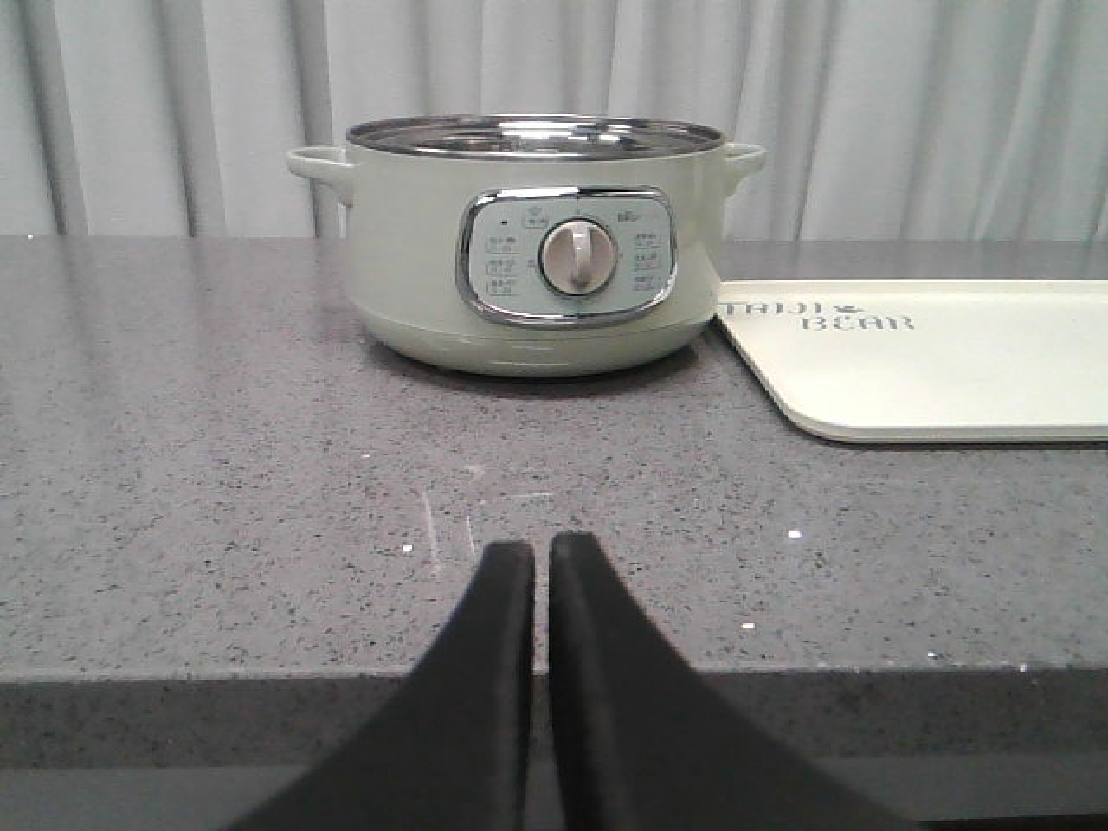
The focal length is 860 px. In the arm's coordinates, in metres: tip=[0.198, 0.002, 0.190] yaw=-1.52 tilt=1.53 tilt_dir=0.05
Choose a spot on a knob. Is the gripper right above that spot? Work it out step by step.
Knob: pixel (579, 250)
Spot straight below the gripper: (535, 591)
Offset right in the image ≈ 0.031 m
Offset up in the image ≈ 0.329 m
Image right, in the arm's axes = (cos(yaw), sin(yaw)) = (cos(-1.52), sin(-1.52)) = (0.051, -0.999)
Image up, in the arm's axes = (-sin(yaw), cos(yaw)) = (0.999, 0.051)
Move = offset right · image right + offset up · image up = 0.031 · (0.051, -0.999) + 0.329 · (0.999, 0.051) = (0.330, -0.014) m
Target = tip + move = (0.198, 0.002) + (0.330, -0.014) = (0.528, -0.012) m
Length of the move = √(0.330² + (-0.014)²) = 0.330 m
Lined up (within 0.02 m)? 0.330 ≥ 0.02, so no
